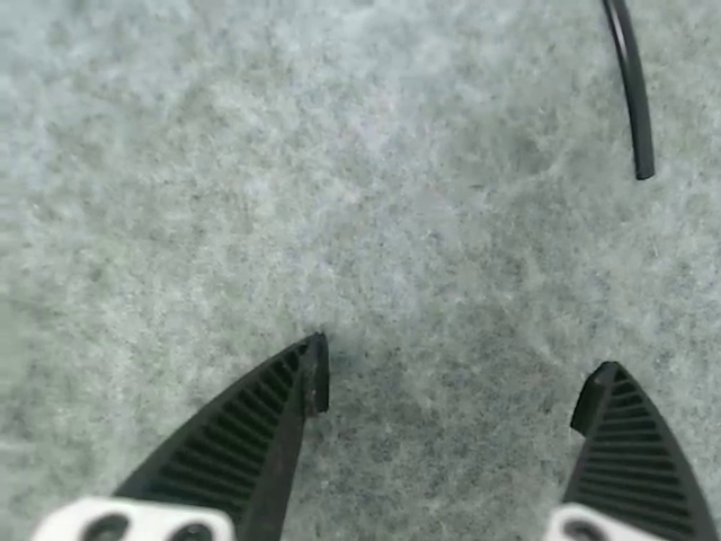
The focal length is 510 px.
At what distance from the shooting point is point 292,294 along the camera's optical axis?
13.1 cm

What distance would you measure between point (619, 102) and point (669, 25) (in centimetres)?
3.3

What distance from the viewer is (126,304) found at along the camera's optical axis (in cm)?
12.2

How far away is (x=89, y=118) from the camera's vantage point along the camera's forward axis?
4.75 inches

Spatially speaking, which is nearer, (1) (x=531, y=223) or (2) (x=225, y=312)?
(2) (x=225, y=312)

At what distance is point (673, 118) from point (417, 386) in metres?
0.117

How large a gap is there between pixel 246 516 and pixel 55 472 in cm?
7.0

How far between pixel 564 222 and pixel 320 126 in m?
0.076

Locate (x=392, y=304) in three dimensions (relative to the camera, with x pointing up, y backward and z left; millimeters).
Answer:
(-9, -138, -6)

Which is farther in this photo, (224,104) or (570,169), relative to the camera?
(570,169)

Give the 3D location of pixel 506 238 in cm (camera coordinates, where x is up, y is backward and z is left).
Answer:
(0.9, -14.6, -3.9)

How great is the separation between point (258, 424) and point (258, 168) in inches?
2.58

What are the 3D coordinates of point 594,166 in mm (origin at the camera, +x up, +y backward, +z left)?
(32, -153, -67)

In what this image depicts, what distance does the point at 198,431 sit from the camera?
8.9 cm

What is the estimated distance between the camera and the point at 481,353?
0.144 m

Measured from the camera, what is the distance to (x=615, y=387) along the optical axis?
0.118 metres

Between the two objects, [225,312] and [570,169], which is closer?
[225,312]

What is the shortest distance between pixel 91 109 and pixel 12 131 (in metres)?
0.018

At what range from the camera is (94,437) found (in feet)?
0.394

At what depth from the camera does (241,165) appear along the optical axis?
129 mm

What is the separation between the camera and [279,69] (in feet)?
0.430
